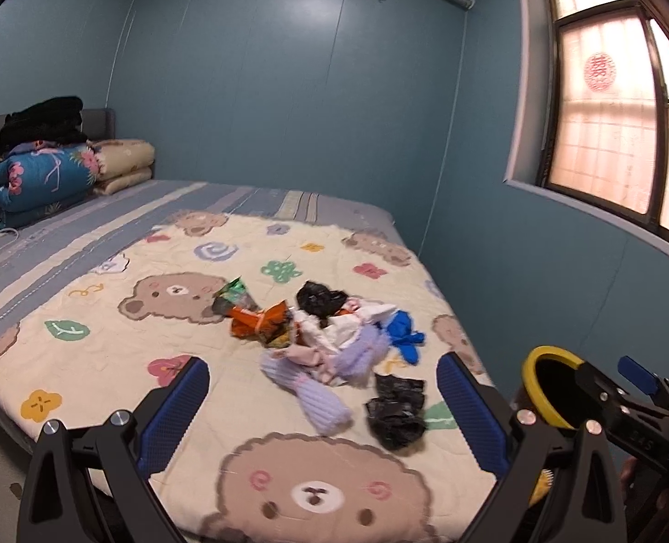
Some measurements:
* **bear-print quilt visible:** Yes
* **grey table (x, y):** Grey table not found
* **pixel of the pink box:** Not in this picture
